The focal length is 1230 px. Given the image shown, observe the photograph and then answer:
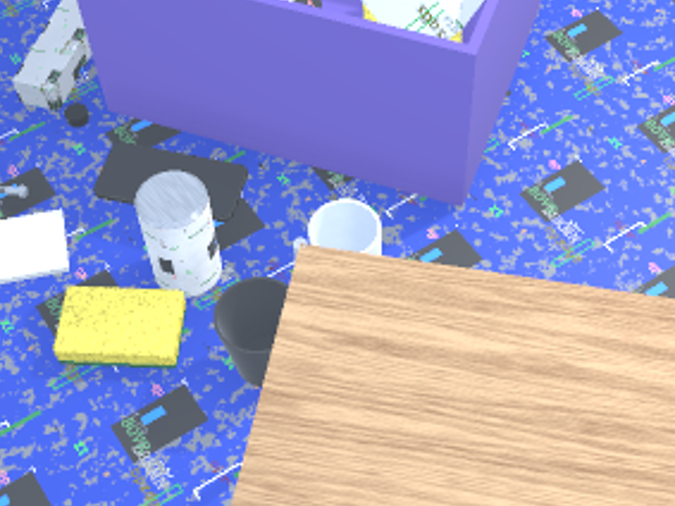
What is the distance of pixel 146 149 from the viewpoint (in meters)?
1.299

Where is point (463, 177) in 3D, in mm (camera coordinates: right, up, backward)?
(125, 74, -1214)

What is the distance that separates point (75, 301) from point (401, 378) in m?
0.447

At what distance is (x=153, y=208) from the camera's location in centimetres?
111.2

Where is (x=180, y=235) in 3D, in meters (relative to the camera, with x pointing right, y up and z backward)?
(-0.142, 0.016, -1.114)

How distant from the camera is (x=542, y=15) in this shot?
1402 millimetres

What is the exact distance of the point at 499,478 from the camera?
793 millimetres

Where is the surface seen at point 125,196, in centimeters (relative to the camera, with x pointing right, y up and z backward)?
(-21.7, 5.7, -126.5)

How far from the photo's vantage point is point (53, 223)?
124.9 centimetres

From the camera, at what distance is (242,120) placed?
127.0 cm

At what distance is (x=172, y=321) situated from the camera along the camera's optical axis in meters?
1.157

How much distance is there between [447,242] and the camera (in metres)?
1.229

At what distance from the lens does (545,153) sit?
1.289 m
